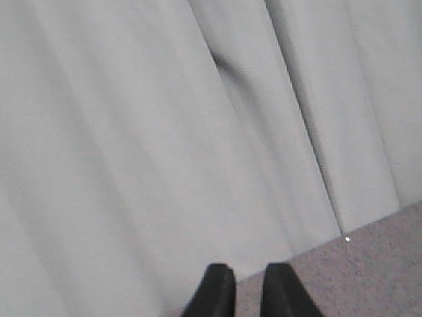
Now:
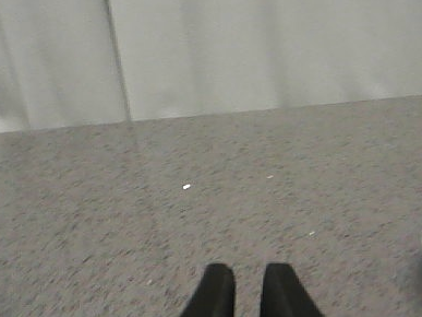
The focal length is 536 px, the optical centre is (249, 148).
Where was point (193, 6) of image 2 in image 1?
[55, 260]
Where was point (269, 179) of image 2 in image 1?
out of view
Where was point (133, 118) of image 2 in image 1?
out of view
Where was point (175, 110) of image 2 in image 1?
out of view
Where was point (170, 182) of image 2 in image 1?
out of view
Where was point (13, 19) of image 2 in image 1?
out of view
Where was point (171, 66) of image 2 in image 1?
out of view
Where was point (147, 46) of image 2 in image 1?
[18, 309]
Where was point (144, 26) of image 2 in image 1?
[10, 294]
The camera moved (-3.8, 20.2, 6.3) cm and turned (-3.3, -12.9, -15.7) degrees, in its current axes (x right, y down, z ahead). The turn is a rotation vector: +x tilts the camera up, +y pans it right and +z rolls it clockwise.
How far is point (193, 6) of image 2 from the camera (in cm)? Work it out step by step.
Match in image 1: (55, 260)
Lens distortion: small
With the camera's turn undone = (55, 260) rotated by (3.3, 12.9, 15.7) degrees = (166, 186)
Shift in y = 186 - 6 = 180 px
Pixels from centre = 186 - 148 = 38 px
Depth = (focal length · move down - pixels from centre · move ahead) / shift = (536 · 20.2 - 38 · 6.3) / 180 = (10827.2 - 239.4) / 180 = 10587.8 / 180 = 58.8 cm
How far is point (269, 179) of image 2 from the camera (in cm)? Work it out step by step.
Match in image 1: out of view, so can't triangulate
Depth ≈ 46.2 cm
